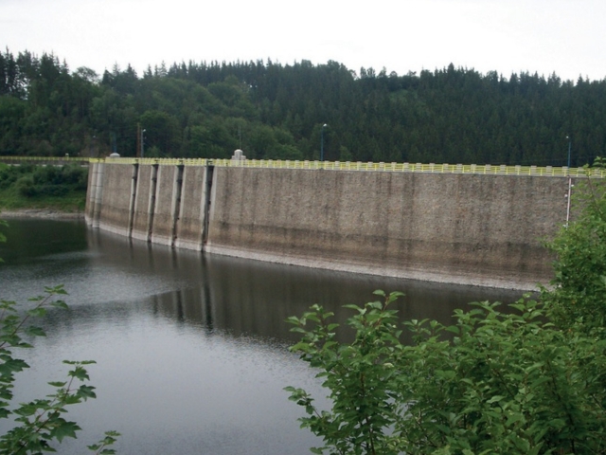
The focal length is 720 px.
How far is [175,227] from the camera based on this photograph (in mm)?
59712

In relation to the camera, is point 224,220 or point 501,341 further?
point 224,220

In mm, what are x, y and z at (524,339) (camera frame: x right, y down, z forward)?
(3060, 1553, 10002)

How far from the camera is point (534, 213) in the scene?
3820cm

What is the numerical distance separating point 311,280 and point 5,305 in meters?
33.1

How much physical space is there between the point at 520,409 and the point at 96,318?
27.9m

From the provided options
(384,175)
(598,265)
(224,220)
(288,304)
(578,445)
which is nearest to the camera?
(578,445)

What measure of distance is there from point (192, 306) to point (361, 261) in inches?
493

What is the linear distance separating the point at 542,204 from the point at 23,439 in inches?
1339

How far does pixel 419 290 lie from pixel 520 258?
5557 millimetres

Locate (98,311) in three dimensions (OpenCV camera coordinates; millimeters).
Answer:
(-9789, 4001, 34494)

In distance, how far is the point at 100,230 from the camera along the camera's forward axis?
7324 cm

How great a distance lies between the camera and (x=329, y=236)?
153ft

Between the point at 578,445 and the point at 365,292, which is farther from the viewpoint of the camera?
the point at 365,292

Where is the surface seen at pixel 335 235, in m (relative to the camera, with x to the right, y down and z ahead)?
(2.09, 0.52, 46.28)

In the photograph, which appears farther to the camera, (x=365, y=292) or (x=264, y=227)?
(x=264, y=227)

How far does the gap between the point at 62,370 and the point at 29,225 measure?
174 feet

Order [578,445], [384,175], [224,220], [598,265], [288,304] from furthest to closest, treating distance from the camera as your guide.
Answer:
[224,220] → [384,175] → [288,304] → [598,265] → [578,445]

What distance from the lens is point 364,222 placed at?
4494 cm

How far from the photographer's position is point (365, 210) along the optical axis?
45.3 m

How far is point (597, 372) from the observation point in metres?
8.47

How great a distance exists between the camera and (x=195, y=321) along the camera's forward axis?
32.8 metres

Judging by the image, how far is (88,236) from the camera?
66987 millimetres
